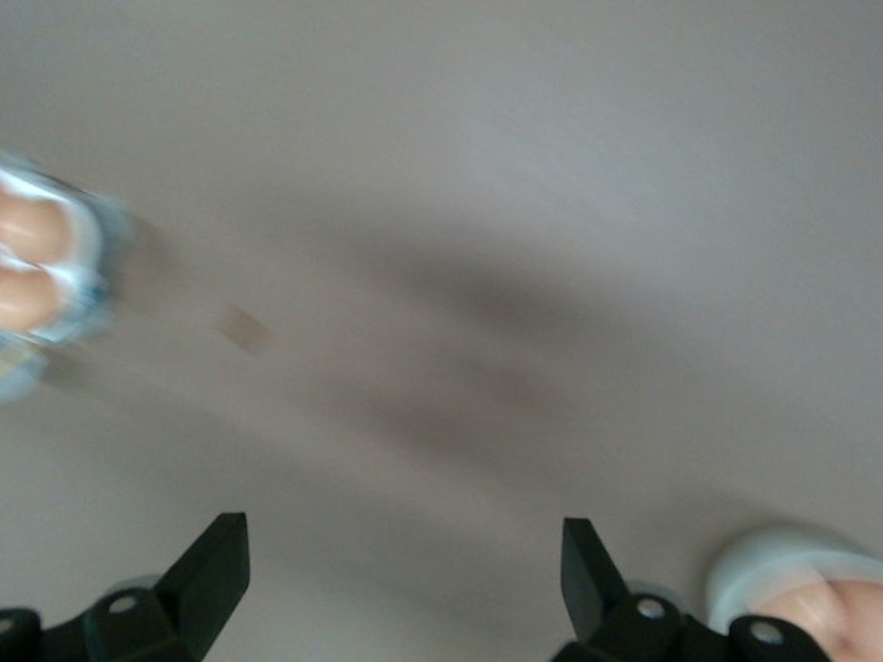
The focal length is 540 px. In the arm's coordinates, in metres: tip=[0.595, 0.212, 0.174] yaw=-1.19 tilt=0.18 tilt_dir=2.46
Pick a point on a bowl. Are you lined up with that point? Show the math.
Bowl: at (787, 586)
Where the gripper would land: (470, 370)
Gap right in the image: about 0.175 m
Gap up in the image: about -0.101 m
Image right, in the arm's axes = (cos(yaw), sin(yaw)) = (cos(-1.19), sin(-1.19)) = (0.372, -0.928)
Image up, in the arm's axes = (-sin(yaw), cos(yaw)) = (0.928, 0.372)
Move = gap right * image right + gap up * image up = 0.175 * (0.372, -0.928) + (-0.101) * (0.928, 0.372) = (-0.029, -0.200) m
Target = tip + move = (0.595, 0.212) + (-0.029, -0.200) = (0.566, 0.012) m
Distance to move = sqrt((-0.029)^2 + (-0.200)^2) = 0.202 m
Lined up (within 0.02 m)? 0.202 >= 0.02, so no
